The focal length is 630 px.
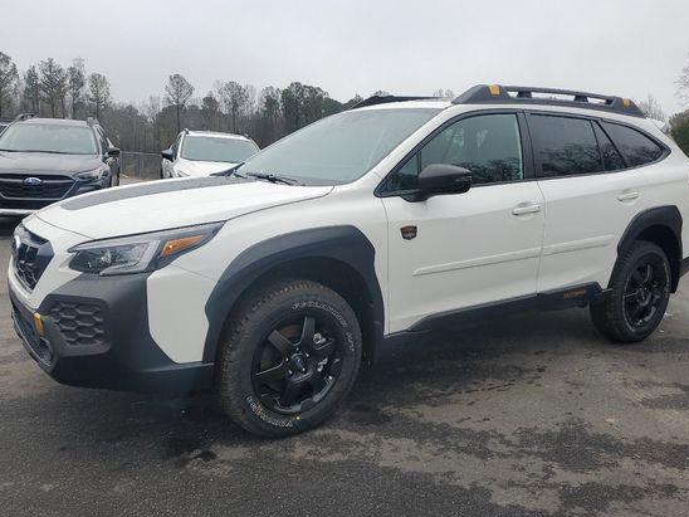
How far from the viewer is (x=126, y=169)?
3460 centimetres

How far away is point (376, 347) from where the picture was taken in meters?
3.46

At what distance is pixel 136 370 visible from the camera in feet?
9.17

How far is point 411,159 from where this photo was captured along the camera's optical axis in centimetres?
354

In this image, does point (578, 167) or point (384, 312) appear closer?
point (384, 312)

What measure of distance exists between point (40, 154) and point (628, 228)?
8.32 metres

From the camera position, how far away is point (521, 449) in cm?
317

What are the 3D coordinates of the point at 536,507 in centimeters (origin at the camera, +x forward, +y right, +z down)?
(265, 82, 106)

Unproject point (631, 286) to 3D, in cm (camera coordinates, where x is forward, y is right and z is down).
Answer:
(475, 220, 21)

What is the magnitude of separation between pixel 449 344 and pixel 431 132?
6.01ft

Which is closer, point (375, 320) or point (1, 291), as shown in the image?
point (375, 320)

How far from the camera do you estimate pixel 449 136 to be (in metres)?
3.74

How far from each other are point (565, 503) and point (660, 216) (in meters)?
2.84

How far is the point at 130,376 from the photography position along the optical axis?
2805mm

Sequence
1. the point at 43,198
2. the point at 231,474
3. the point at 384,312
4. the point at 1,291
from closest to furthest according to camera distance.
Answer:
the point at 231,474, the point at 384,312, the point at 1,291, the point at 43,198

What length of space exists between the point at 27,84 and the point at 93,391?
178ft

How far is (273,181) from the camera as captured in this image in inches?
144

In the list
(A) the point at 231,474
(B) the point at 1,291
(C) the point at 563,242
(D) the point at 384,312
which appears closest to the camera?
(A) the point at 231,474

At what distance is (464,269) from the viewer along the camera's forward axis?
3.67 meters

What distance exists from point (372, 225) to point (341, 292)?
422 mm

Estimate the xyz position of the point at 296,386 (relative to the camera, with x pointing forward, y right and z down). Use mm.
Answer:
(3187, -244, 648)

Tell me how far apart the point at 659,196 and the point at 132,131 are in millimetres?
47071

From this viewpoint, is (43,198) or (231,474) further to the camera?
(43,198)
